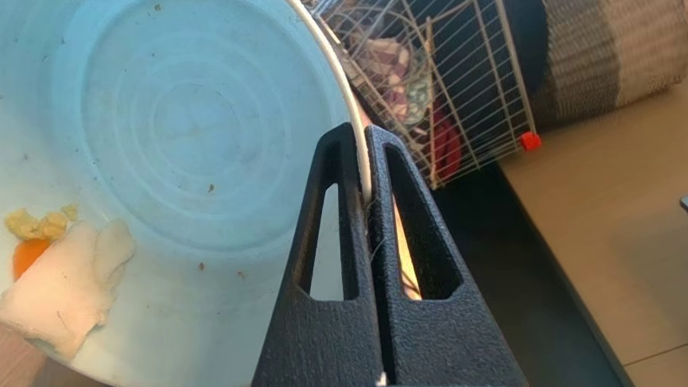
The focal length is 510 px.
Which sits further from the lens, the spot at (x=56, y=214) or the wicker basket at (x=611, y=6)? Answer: wicker basket at (x=611, y=6)
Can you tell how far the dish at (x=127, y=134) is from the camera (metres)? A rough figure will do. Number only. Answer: 0.17
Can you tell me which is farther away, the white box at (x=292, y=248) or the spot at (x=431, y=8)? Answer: no white box in this image
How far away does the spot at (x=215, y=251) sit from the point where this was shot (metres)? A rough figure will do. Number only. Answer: 0.18
